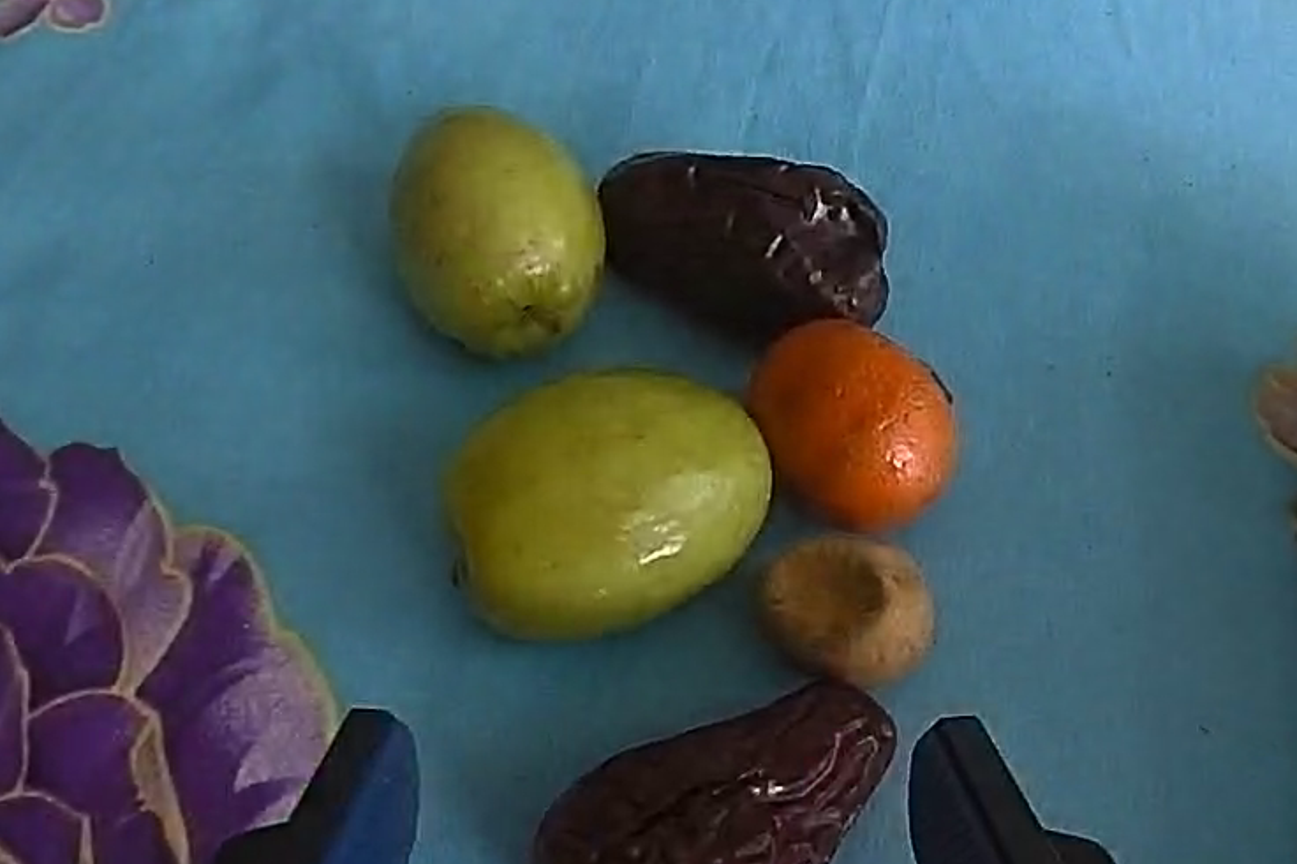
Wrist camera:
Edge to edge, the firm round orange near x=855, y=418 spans 3.5 centimeters.
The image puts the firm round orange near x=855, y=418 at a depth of 16.2 centimeters.
